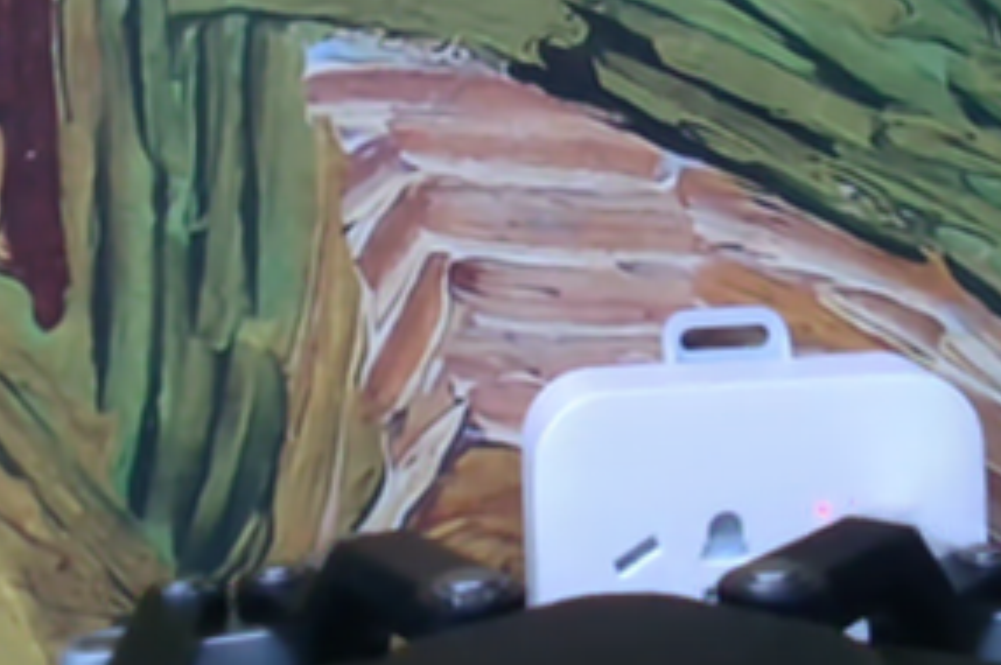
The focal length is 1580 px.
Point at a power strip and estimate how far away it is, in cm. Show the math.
Location: (733, 446)
Endpoints: (525, 460), (983, 441)
Size in the image = √((983 − 525)² + (460 − 441)²) = 458 px
Physical size ≈ 7.2 cm
Depth = focal length × physical size / size in the image = 1580 × 7.2 / 458 = 24.8 cm
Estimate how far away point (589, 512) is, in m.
0.242
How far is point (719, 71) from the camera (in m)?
0.275
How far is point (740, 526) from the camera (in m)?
0.246
